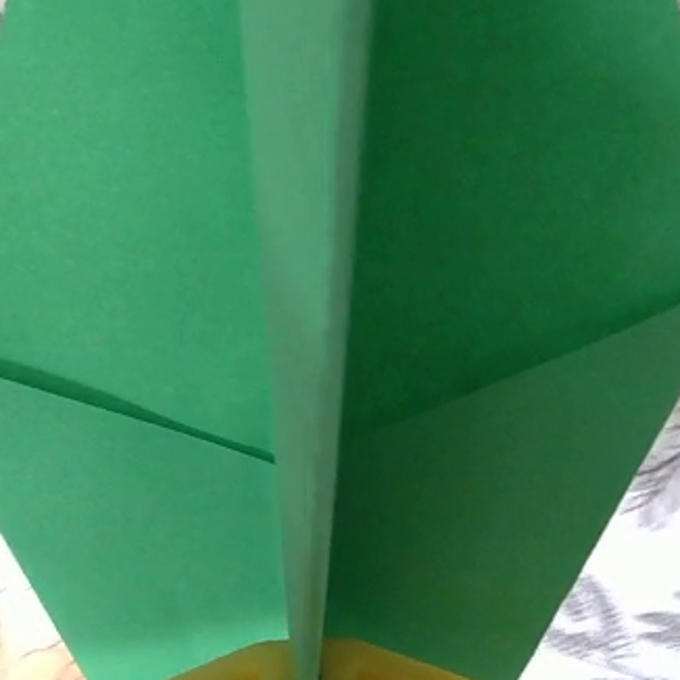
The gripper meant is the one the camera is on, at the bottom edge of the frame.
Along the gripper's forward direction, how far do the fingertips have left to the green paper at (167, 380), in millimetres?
Close to 18 millimetres.
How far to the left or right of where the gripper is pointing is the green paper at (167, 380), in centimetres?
1.6 centimetres to the left or so.
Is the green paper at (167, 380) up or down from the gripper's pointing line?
It's up.
